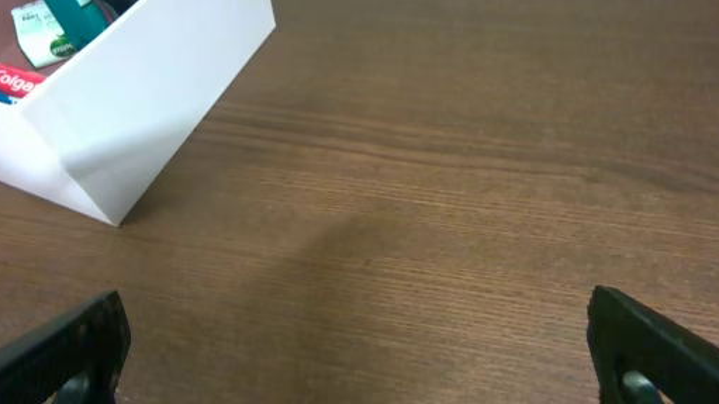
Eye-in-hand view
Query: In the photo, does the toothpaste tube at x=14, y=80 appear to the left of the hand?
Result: Yes
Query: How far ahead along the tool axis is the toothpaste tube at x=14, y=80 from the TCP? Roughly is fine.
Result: About 0.21 metres along the axis.
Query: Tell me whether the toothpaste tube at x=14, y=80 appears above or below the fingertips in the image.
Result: In the image, the toothpaste tube at x=14, y=80 is above the fingertips.
